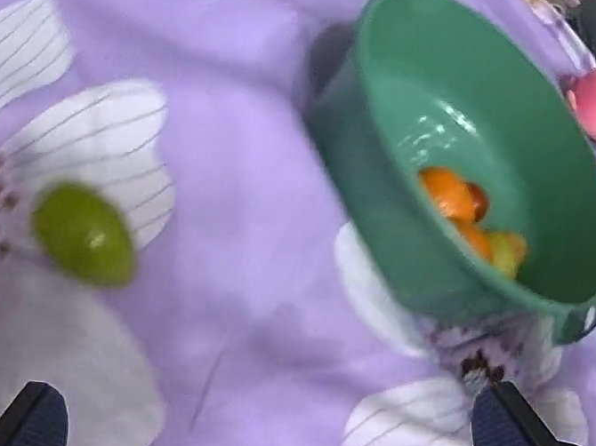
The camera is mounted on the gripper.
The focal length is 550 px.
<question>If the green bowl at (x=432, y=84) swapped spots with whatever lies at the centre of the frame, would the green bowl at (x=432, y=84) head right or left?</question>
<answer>left</answer>
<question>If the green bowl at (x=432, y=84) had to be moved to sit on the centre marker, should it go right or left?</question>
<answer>left</answer>
